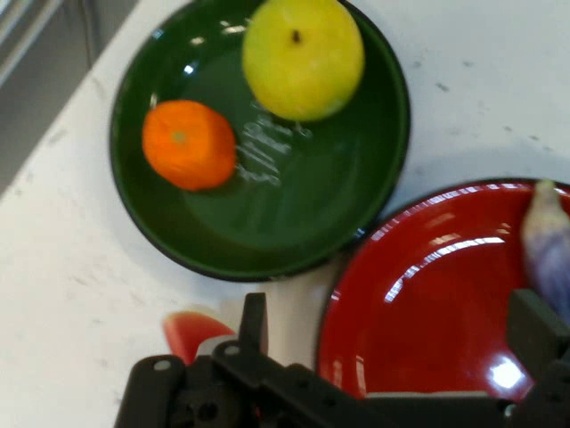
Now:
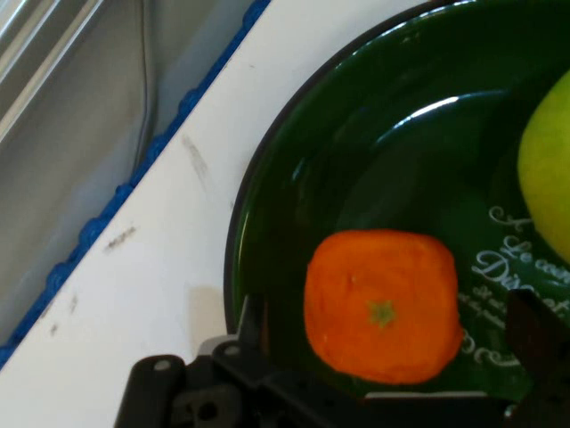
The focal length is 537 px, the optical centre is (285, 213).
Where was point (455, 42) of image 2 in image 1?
[228, 15]
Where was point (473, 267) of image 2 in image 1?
[243, 132]
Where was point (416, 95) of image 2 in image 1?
[213, 44]
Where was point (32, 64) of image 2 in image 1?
[7, 53]
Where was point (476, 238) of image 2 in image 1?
[245, 117]
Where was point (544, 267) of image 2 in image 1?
[278, 128]
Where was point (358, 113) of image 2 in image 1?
[182, 54]
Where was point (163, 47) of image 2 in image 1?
hidden
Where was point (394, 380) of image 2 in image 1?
[186, 171]
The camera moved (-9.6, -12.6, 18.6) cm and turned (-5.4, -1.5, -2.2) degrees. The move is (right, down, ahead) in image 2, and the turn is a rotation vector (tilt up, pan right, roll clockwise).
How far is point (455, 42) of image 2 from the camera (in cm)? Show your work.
In image 1: (228, 15)
Lens distortion: small
Without the rotation = (228, 15) rotated by (5.4, 1.5, 2.2) degrees = (249, -46)
Shift in x = 249 − 455 = -206 px
Pixels from centre = 249 − 285 = -36 px
Depth = (focal length × move right − pixels from centre × move ahead) ÷ shift = (537 × (-9.6) − (-36) × 18.6) ÷ (-206) = (-5155.2 − (-669.6)) ÷ (-206) = -4485.6 ÷ (-206) = 21.8 cm
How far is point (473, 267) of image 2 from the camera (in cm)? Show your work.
In image 1: (243, 132)
Lens distortion: small
Without the rotation = (243, 132) rotated by (5.4, 1.5, 2.2) degrees = (261, 78)
Shift in x = 261 − 473 = -212 px
Pixels from centre = 261 − 285 = -24 px
Depth = (focal length × move right − pixels from centre × move ahead) ÷ shift = (537 × (-9.6) − (-24) × 18.6) ÷ (-212) = (-5155.2 − (-446.4)) ÷ (-212) = -4708.8 ÷ (-212) = 22.2 cm
